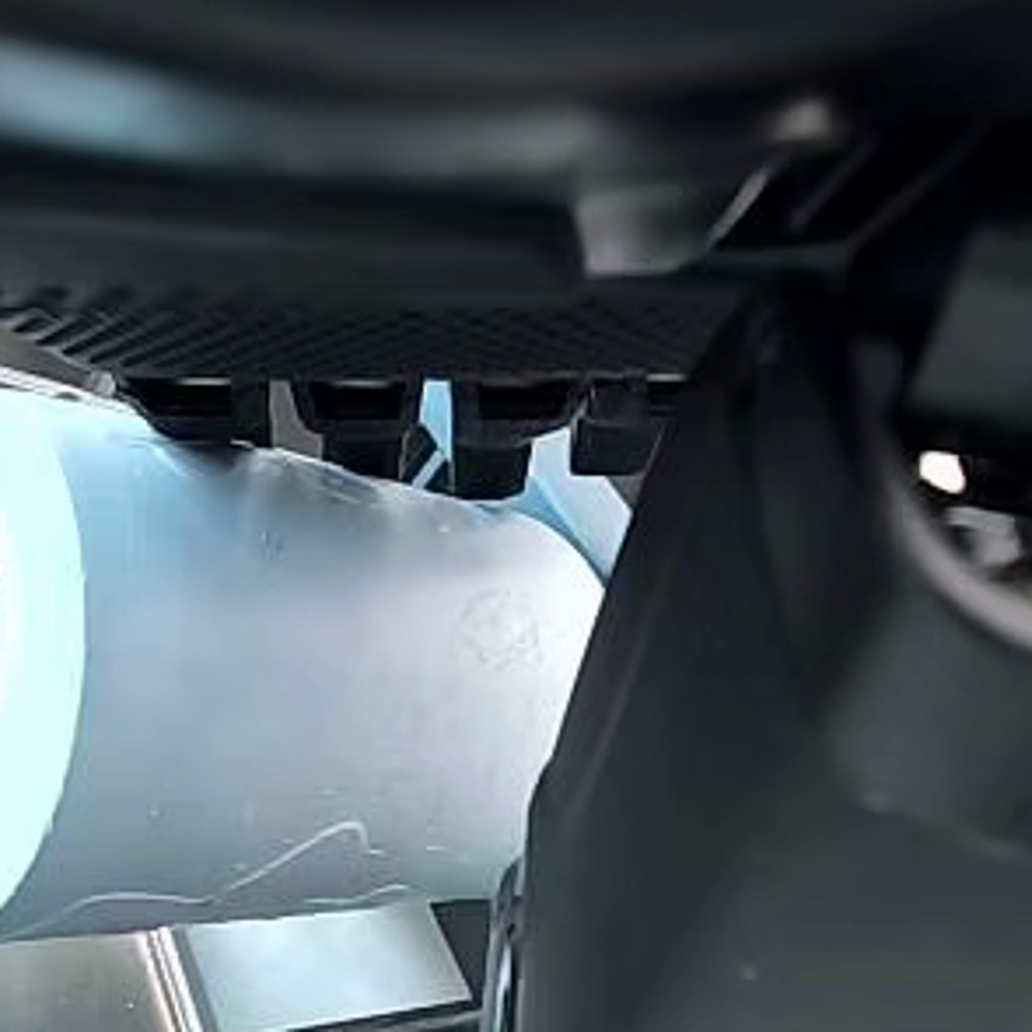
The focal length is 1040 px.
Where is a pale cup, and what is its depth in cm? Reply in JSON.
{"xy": [166, 676], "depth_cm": 10.2}
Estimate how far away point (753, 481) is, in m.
0.051
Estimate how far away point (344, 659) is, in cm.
11.7
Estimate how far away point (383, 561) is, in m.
0.123
